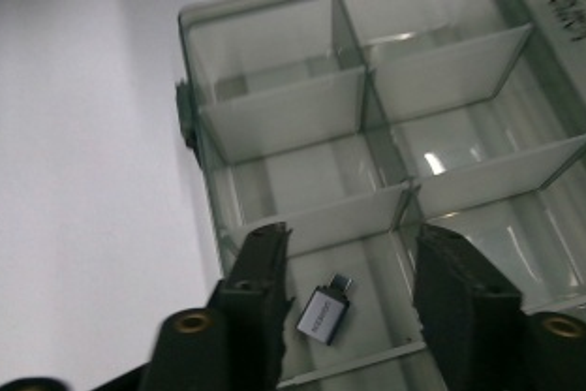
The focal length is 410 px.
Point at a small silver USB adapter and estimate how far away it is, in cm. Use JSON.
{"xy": [323, 312], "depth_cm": 15.2}
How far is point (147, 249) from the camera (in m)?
0.174
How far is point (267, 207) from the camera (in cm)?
17.6
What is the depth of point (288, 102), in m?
0.153
